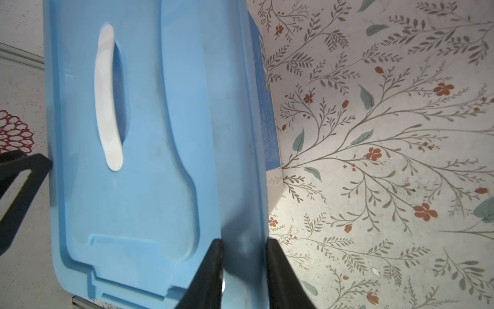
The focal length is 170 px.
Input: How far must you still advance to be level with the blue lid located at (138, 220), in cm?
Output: 3.4
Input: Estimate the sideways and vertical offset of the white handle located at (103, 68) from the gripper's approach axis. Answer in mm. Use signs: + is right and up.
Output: [-114, 80]
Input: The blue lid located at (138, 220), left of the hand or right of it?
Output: left
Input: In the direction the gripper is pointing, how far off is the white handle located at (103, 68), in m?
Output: 0.095
